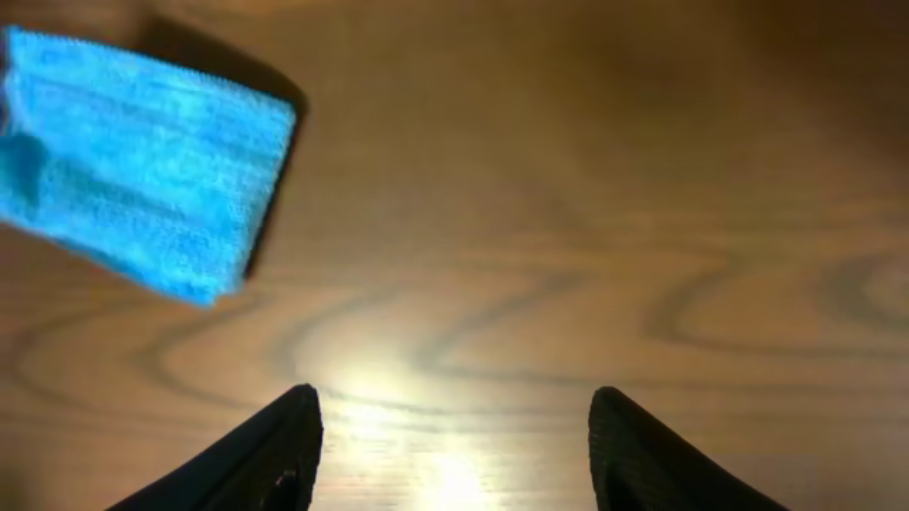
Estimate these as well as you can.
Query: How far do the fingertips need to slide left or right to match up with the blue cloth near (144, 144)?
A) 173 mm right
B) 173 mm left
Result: B
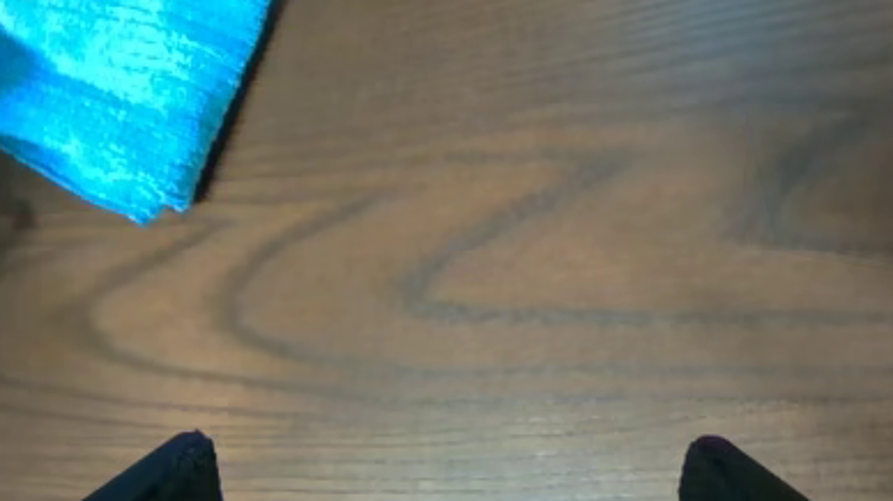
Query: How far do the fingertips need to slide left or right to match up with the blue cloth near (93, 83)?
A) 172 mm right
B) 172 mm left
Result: B
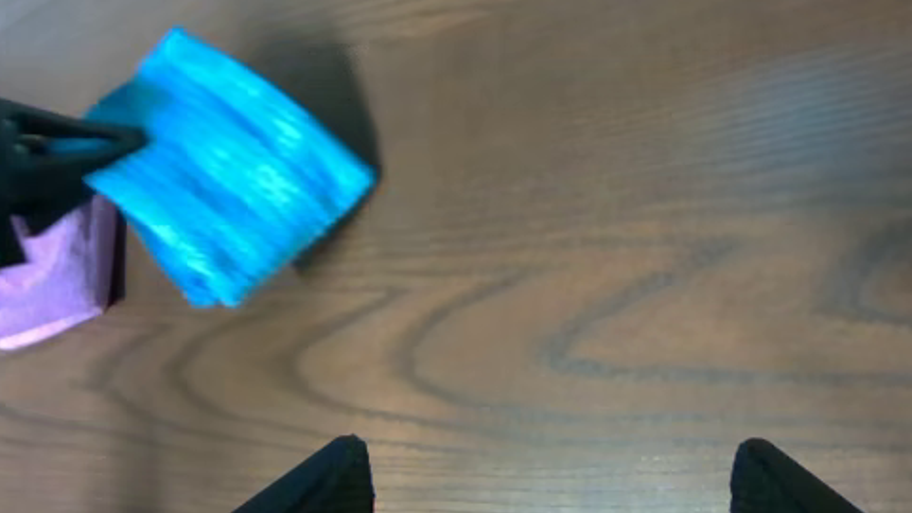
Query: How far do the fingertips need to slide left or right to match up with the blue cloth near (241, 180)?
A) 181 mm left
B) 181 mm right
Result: A
